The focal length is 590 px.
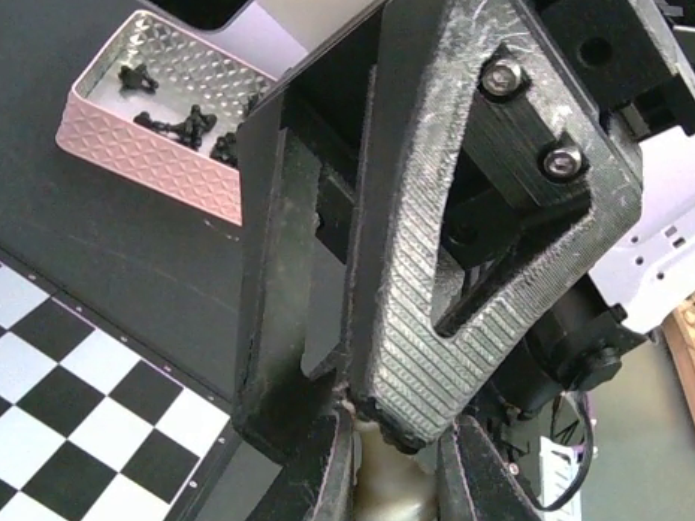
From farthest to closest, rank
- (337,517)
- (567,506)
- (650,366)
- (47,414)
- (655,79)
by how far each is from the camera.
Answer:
(650,366) → (567,506) → (47,414) → (655,79) → (337,517)

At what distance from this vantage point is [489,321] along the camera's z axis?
0.297 ft

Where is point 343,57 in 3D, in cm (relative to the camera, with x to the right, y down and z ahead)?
(-0.1, -4.4, 12.5)

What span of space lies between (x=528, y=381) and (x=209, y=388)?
0.852 feet

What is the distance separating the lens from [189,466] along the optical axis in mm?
335

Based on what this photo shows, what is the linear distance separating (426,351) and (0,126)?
462 millimetres

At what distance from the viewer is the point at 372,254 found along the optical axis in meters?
0.082

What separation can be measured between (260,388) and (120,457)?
0.261 metres

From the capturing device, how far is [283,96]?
12.7 centimetres

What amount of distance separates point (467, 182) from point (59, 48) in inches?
20.23

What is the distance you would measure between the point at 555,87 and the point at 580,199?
22mm

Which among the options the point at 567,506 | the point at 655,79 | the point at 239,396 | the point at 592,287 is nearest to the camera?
the point at 239,396

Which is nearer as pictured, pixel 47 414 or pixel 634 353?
pixel 47 414

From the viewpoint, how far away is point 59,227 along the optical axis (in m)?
0.413

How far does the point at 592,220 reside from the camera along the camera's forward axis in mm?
108

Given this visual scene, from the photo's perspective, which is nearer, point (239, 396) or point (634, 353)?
point (239, 396)

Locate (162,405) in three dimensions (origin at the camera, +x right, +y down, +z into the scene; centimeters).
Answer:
(-10.7, 8.4, 35.1)

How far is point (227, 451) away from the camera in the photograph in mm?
353

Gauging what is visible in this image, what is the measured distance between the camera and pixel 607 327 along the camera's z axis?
1.373ft

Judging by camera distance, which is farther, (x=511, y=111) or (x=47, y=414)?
(x=47, y=414)

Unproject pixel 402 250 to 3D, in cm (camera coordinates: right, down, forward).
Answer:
(0.8, -0.2, 8.2)

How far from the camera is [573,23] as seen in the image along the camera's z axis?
4.54 inches

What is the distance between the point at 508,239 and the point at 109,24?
0.580 m
